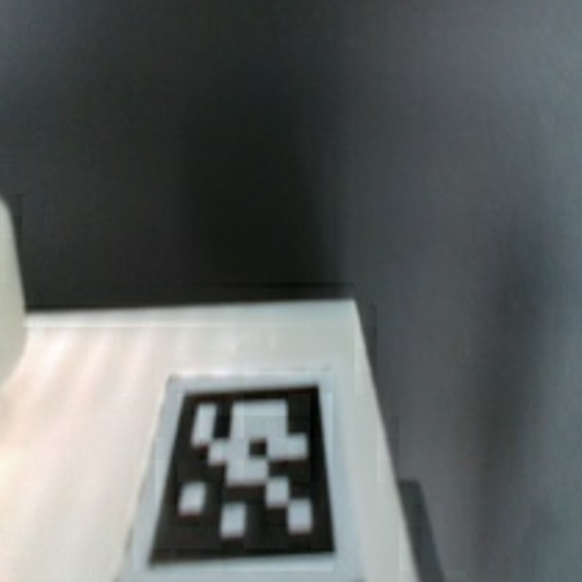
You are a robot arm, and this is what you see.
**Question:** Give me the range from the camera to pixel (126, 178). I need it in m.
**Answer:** Pixel (126, 178) sits about 0.084 meters away.

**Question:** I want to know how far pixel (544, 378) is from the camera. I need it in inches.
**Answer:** About 3.8 inches from the camera.

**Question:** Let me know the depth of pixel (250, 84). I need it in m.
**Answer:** 0.082 meters from the camera.

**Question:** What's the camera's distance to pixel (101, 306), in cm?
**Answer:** It's 9.0 centimeters away.

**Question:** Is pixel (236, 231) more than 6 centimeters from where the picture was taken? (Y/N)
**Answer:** Y

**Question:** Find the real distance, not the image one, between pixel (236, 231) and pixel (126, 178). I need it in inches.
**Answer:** About 0.9 inches, straight-line.

